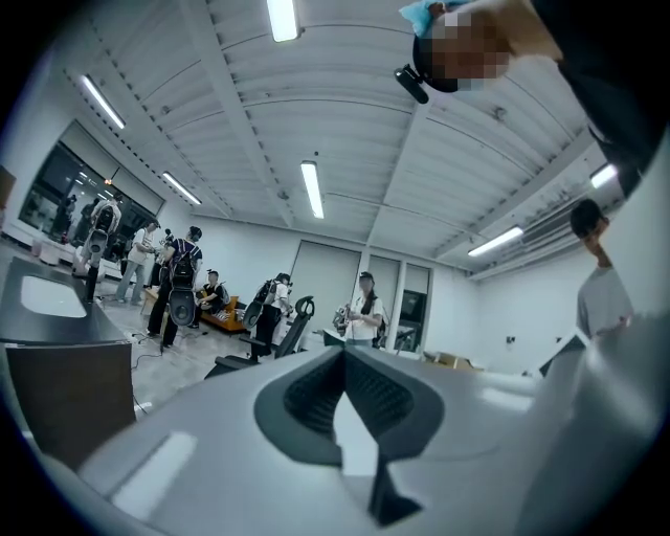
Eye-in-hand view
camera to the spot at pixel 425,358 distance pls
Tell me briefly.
Approximately 2.70 m.
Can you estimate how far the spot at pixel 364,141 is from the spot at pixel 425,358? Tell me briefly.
Just about 3.76 m.
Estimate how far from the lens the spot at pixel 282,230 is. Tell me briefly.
3.74 m.
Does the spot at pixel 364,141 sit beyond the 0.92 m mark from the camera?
Yes.
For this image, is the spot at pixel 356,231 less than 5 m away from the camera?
Yes.
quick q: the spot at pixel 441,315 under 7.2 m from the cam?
Yes.
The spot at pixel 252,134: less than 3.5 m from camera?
Yes.
